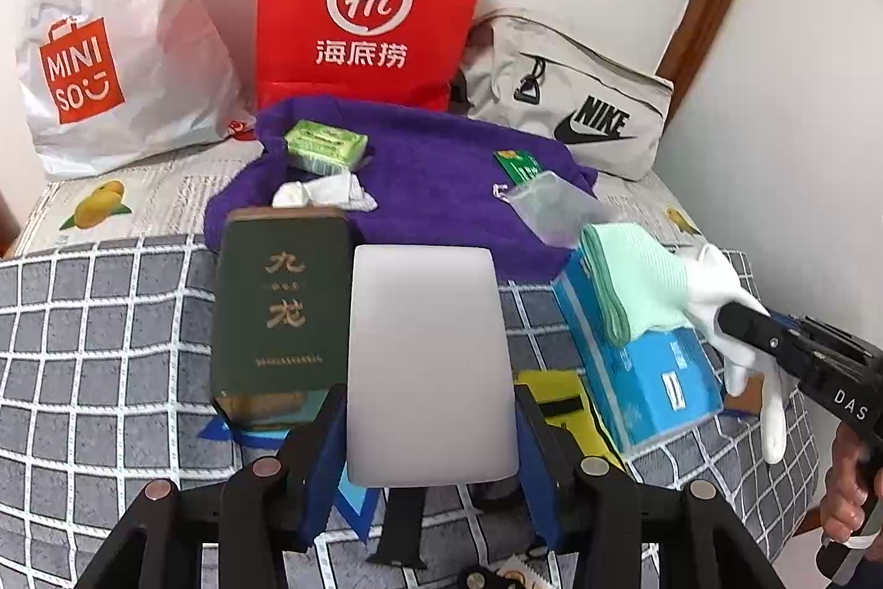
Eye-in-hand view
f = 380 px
Q1. Should the dark green book go down or up in the frame in order to reach the purple cloth at pixel (434, 169)? Format: JSON
A1. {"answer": "up"}

Q2. Tell me whether the white Miniso plastic bag at pixel (168, 80) is left or right of the white foam block at pixel (430, 410) in the image. Format: JSON
A2. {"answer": "left"}

Q3. camera-relative depth of the white foam block at pixel (430, 410) versus the purple cloth at pixel (434, 169): farther or closer? Format: JSON
A3. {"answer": "closer"}

Q4. The dark green book is fixed in place. Closer to the camera or farther from it: which way does the purple cloth at pixel (434, 169) have to go to reach it? Format: JSON
A4. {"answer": "closer"}

